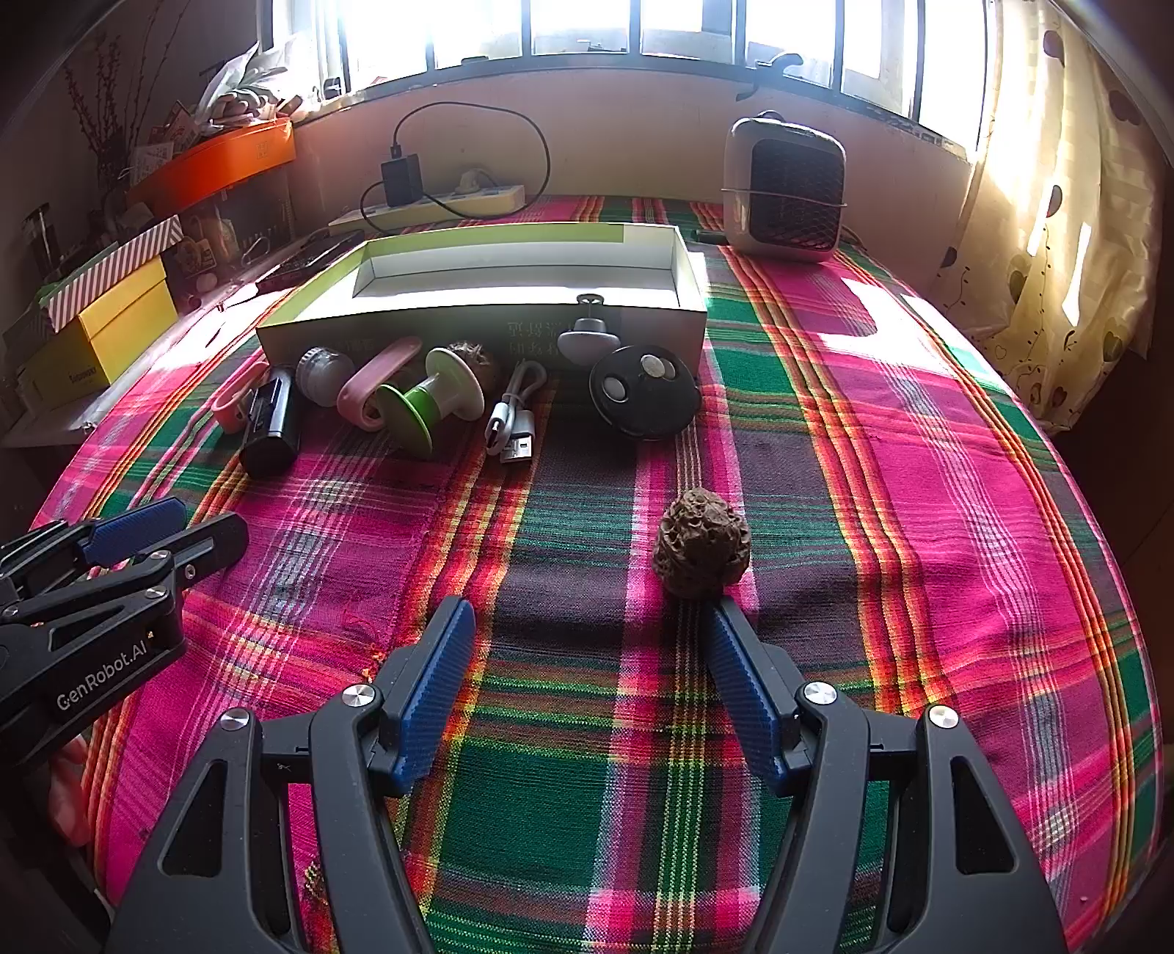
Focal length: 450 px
What's the actual width across the walnut near (x=701, y=544)?
1.1 in.
Find the distance between the walnut near (x=701, y=544) and the camera.
4.4 in.
